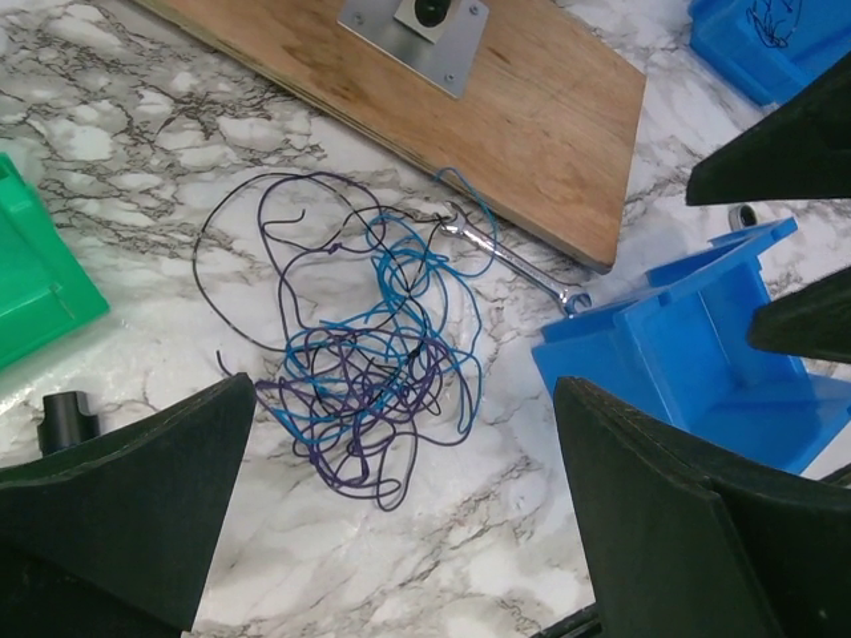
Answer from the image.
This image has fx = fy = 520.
how far forward must the claw go to be level with the blue bin seen at (666,348)
In cm, please. Digits only.
19.7
how far forward must the claw go to be level with the wrench seen at (572,298)
In cm, please. Digits only.
20.4
Sideways move to line up with the blue bin seen at (666,348), please. In cm, please.
21.7 right
